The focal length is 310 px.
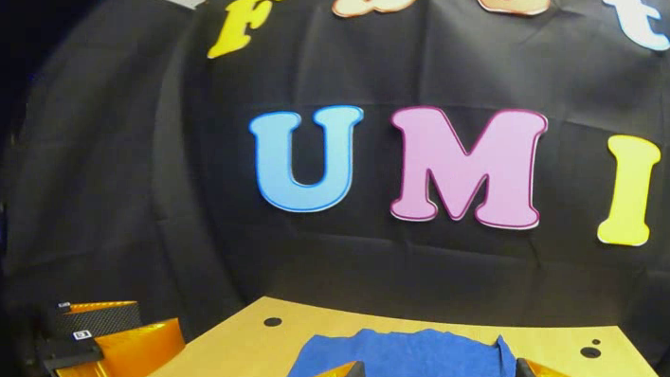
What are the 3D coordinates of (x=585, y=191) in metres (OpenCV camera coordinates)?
(0.556, -0.016, 0.521)

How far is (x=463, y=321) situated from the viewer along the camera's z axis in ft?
2.225

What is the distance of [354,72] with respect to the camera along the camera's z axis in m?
0.766

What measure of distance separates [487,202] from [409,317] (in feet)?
1.377

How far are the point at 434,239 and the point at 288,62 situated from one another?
0.684m

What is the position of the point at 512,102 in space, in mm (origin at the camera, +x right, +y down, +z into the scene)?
(388, -248, 602)

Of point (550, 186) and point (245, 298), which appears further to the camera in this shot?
point (245, 298)

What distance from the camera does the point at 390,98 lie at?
2.380 ft

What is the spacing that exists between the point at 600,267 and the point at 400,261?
0.523 metres

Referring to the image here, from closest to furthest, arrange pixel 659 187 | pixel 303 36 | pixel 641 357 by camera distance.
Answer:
pixel 641 357
pixel 659 187
pixel 303 36

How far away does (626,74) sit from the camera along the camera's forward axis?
0.472 metres

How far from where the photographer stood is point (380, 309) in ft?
2.553

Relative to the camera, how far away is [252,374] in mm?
513

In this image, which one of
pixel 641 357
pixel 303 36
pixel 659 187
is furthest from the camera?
pixel 303 36

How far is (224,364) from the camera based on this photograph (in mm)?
550

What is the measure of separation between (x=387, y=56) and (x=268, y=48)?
352mm

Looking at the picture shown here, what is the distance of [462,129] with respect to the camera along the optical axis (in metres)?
0.652

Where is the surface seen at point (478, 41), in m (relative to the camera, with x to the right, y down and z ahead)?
(0.312, -0.444, 0.632)

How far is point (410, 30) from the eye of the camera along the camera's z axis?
0.706 metres

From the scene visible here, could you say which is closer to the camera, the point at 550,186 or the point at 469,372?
the point at 469,372

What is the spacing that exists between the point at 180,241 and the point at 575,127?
1.106m

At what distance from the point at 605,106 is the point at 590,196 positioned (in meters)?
0.273

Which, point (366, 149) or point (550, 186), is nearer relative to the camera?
point (550, 186)
